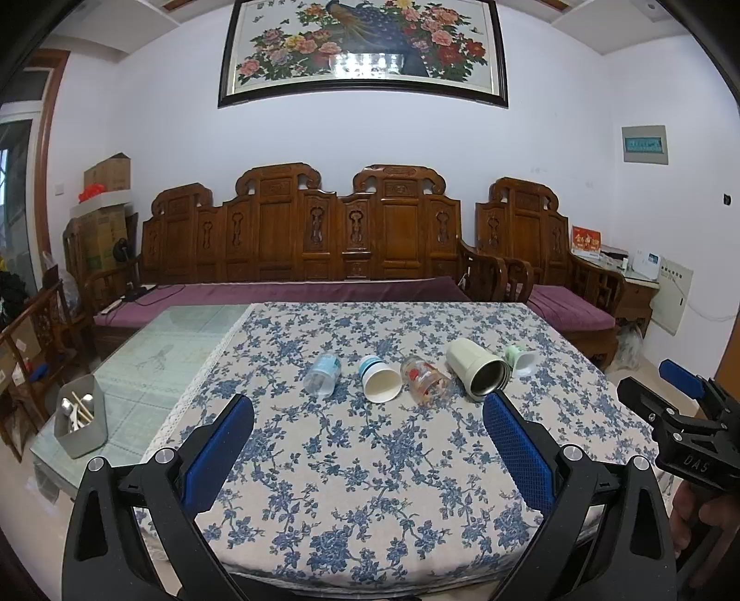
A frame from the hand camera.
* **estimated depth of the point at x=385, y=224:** 1.524m
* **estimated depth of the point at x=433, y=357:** 0.650m
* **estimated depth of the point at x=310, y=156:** 1.436m
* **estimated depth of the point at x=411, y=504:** 0.313m
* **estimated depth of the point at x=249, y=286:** 1.459m
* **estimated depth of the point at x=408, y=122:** 1.365m
